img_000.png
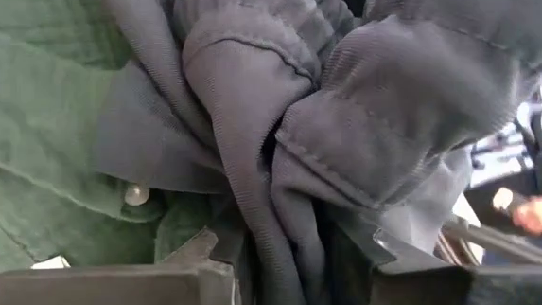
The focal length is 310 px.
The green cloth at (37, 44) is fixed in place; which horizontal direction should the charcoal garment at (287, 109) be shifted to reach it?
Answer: Left
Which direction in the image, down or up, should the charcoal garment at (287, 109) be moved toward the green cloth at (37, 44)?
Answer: Up
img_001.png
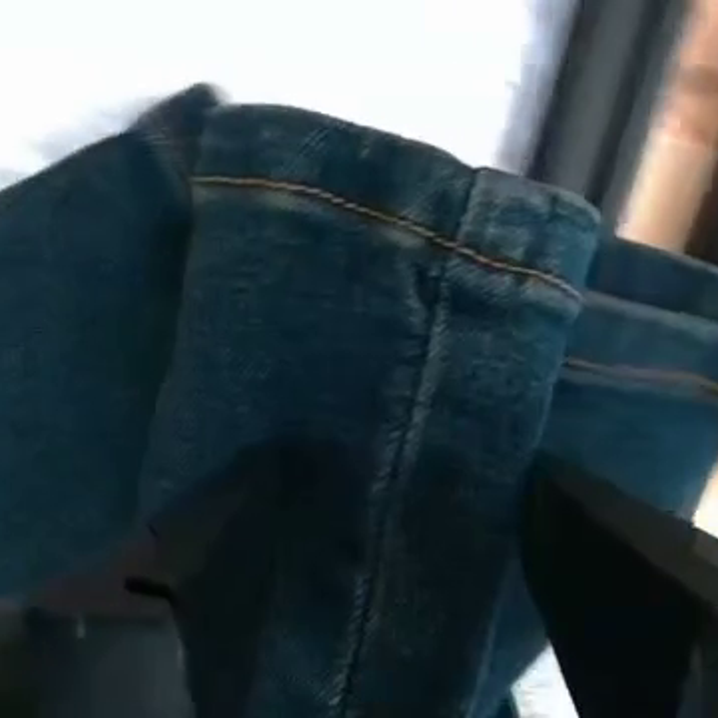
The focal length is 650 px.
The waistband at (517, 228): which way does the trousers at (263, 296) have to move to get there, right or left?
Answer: Right
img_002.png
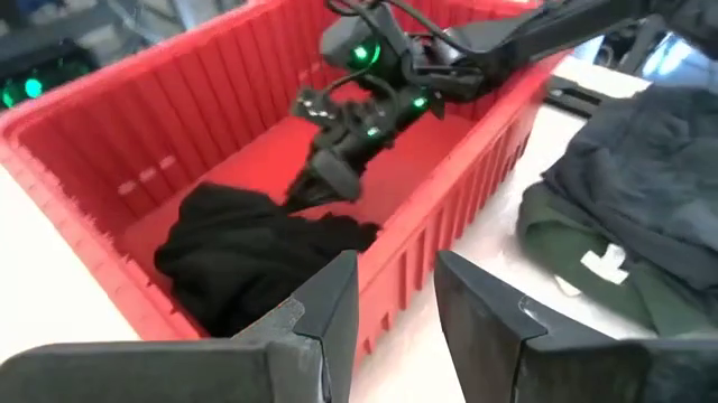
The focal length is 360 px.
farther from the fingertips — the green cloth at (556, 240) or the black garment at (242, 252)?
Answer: The green cloth
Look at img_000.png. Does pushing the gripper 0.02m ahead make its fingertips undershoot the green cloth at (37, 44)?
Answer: Yes
